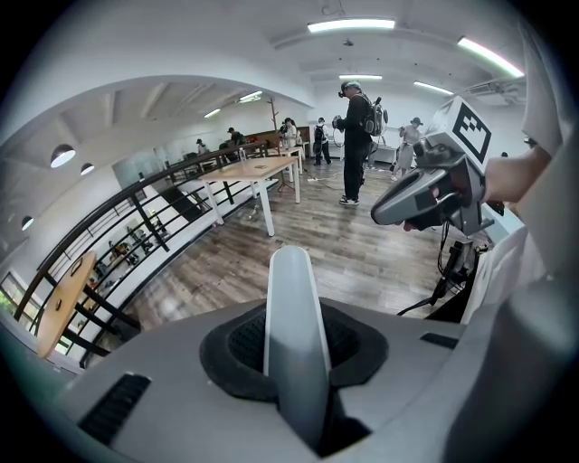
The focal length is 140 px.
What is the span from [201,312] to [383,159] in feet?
21.109

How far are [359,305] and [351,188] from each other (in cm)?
147.6

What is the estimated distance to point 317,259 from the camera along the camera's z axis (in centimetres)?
129.1

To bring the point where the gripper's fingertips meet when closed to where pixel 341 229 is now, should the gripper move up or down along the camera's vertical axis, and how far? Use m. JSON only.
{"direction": "up", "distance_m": 0.080}

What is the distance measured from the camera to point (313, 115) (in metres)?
4.273

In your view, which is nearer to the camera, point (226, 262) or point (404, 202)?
point (404, 202)

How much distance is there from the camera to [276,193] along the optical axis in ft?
8.544

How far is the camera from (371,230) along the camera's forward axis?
1.563 m

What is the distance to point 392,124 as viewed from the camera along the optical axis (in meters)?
3.456

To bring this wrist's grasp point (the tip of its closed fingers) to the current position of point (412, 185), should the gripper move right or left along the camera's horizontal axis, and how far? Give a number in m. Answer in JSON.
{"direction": "right", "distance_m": 0.133}

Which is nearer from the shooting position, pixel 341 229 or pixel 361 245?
pixel 361 245

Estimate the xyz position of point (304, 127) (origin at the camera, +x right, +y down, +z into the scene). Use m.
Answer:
(0.562, -4.168, 4.725)

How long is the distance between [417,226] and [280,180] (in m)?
3.366

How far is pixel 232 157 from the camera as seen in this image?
11.254 ft

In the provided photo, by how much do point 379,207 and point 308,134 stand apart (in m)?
6.134

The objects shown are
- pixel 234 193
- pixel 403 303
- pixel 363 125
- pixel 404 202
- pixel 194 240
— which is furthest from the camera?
pixel 234 193

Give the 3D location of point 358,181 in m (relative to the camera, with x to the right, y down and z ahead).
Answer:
(0.911, -0.670, 1.660)

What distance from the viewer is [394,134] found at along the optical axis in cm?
360.4

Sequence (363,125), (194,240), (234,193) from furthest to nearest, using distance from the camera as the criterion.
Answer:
(234,193), (194,240), (363,125)

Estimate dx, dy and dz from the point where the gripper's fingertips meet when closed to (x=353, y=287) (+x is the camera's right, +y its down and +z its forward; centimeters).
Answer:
(51.1, 40.9, 91.9)

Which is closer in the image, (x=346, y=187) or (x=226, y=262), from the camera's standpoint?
(x=226, y=262)

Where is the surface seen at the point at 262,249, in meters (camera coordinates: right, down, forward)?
(-0.300, 0.193, 1.460)

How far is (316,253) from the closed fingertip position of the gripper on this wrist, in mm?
1281

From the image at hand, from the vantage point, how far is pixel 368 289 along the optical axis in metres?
0.989

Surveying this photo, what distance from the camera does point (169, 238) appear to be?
1477mm

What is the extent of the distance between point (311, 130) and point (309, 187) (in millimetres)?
3684

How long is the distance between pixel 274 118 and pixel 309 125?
364.7 centimetres
